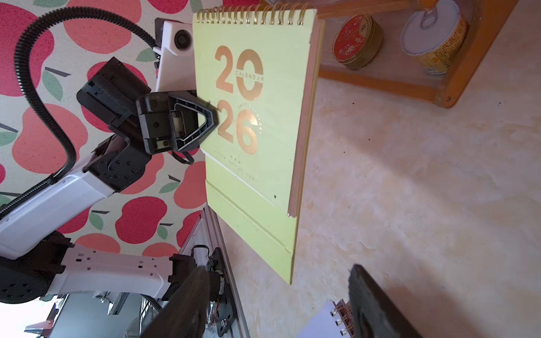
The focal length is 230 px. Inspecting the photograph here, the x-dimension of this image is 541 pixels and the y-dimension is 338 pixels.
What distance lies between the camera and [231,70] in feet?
0.560

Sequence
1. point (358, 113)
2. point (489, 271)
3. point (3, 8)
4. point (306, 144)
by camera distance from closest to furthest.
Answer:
point (306, 144)
point (489, 271)
point (358, 113)
point (3, 8)

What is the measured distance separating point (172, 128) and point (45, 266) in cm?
32.4

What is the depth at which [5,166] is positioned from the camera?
2.009 ft

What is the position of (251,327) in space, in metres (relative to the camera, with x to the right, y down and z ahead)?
(-0.039, 0.299, 0.501)

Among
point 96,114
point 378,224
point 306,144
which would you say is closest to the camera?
point 306,144

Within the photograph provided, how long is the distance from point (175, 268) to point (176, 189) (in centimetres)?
33.7

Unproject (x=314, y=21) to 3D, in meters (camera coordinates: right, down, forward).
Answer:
(0.023, -0.073, 0.116)

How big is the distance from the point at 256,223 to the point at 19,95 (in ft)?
2.333

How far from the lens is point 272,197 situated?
17.6cm

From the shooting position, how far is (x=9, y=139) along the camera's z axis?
586 mm

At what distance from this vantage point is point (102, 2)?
52.6 centimetres

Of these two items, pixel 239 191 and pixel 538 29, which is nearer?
pixel 239 191

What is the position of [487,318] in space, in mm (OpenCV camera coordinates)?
(217, 139, 238)

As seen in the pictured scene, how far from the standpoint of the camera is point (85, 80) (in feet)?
1.916

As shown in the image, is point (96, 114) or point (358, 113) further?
point (358, 113)

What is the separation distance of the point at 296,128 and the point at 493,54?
337 mm

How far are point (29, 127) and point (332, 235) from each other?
2.508 ft

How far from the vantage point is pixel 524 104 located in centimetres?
25.2

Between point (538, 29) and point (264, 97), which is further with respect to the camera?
point (538, 29)

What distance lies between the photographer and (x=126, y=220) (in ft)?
2.666

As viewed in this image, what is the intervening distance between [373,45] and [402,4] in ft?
0.684

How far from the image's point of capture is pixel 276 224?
185mm
